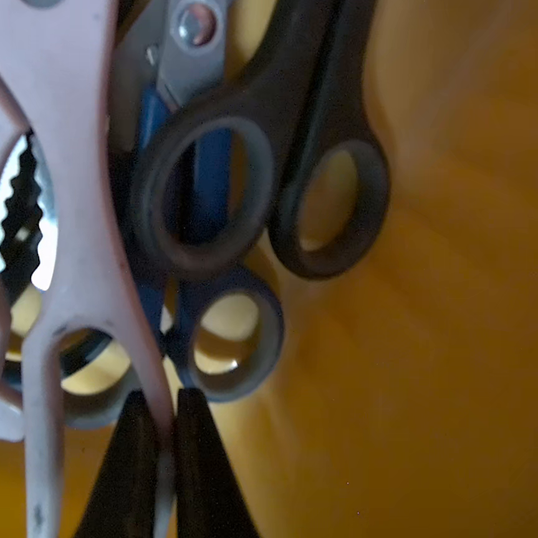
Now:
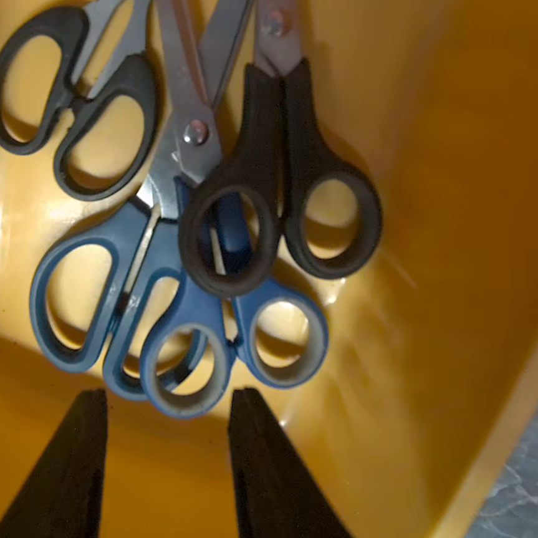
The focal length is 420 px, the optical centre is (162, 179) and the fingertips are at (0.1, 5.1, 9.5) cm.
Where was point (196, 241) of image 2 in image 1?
[164, 186]
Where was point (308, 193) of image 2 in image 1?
[321, 159]
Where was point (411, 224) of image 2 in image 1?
[422, 238]
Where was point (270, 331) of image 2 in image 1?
[214, 328]
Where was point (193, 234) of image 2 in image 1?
[163, 174]
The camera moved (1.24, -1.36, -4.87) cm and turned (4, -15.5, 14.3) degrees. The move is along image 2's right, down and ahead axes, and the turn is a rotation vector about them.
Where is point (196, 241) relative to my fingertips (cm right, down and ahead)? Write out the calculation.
Match in image 1: (164, 186)
Lens distortion: small
Corrected for the turn = (164, 186) rotated by (-4, 15.5, -14.3) degrees = (285, 201)
Disparity in x = 285 − 196 = 89 px
Pixels from centre = 285 − 162 = 123 px
Depth = (focal length × move right − pixels from centre × move ahead) ÷ disparity = (420 × 1.24 − 123 × (-4.87)) ÷ 89 = (520.8 − (-599.01)) ÷ 89 = 1119.81 ÷ 89 = 12.6 cm
Right of the camera ≈ 1.0 cm
Down from the camera ≈ 1.7 cm
Offset = (right, down, depth) − fingertips = (1.0, 1.7, 12.6) − (0.1, 5.1, 9.5) = (0.9, -3.4, 3.1) cm
If I closed now, would that point be between the fingertips? no
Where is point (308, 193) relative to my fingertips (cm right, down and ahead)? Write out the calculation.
Match in image 1: (321, 159)
Lens distortion: small
Corrected for the turn = (321, 159) rotated by (-4, 15.5, -14.3) degrees = (459, 127)
Disparity in x = 459 − 308 = 151 px
Pixels from centre = 459 − 162 = 297 px
Depth = (focal length × move right − pixels from centre × move ahead) ÷ disparity = (420 × 1.24 − 297 × (-4.87)) ÷ 151 = (520.8 − (-1446.39)) ÷ 151 = 1967.19 ÷ 151 = 13.0 cm
Right of the camera = (x − centre x) × depth ÷ focal length = (308 − 162) × 13.0 ÷ 420 = 4.5 cm
Down from the camera = (y − centre y) × depth ÷ focal length = (193 − 179) × 13.0 ÷ 420 = 0.4 cm
Offset = (right, down, depth) − fingertips = (4.5, 0.4, 13.0) − (0.1, 5.1, 9.5) = (4.4, -4.7, 3.5) cm
If I closed now, would that point be between the fingertips? no
